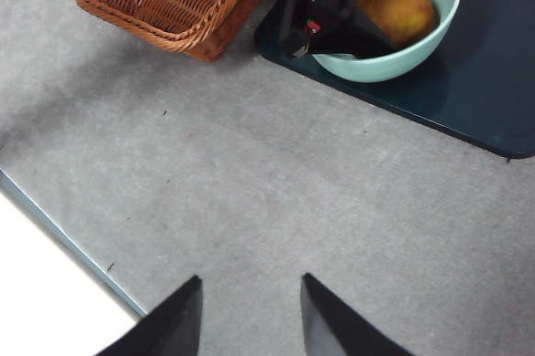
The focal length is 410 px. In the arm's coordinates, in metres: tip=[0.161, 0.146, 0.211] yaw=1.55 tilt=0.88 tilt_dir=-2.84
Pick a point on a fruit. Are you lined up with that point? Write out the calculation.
Fruit: at (397, 10)
Going straight down, the gripper lands at: (347, 347)
Gap right in the image: about 0.066 m
Gap up in the image: about 0.231 m
Image right, in the arm's axes = (cos(yaw), sin(yaw)) = (cos(1.55), sin(1.55)) = (0.021, 1.000)
Image up, in the arm's axes = (-sin(yaw), cos(yaw)) = (-1.000, 0.021)
Move = gap right * image right + gap up * image up = 0.066 * (0.021, 1.000) + 0.231 * (-1.000, 0.021) = (-0.230, 0.071) m
Goal = tip + move = (0.161, 0.146) + (-0.230, 0.071) = (-0.069, 0.217) m
Distance to move = sqrt((-0.230)^2 + 0.071^2) = 0.241 m
Lined up (within 0.02 m)? 0.241 >= 0.02, so no
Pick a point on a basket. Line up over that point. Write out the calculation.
Basket: at (170, 3)
Going straight down, the gripper lands at: (347, 347)
Gap right in the image: about -0.158 m
Gap up in the image: about 0.360 m
Image right, in the arm's axes = (cos(yaw), sin(yaw)) = (cos(1.55), sin(1.55)) = (0.021, 1.000)
Image up, in the arm's axes = (-sin(yaw), cos(yaw)) = (-1.000, 0.021)
Move = gap right * image right + gap up * image up = -0.158 * (0.021, 1.000) + 0.360 * (-1.000, 0.021) = (-0.363, -0.150) m
Goal = tip + move = (0.161, 0.146) + (-0.363, -0.150) = (-0.202, -0.004) m
Distance to move = sqrt((-0.363)^2 + (-0.150)^2) = 0.393 m
Already lined up (within 0.02 m)? 0.393 >= 0.02, so no
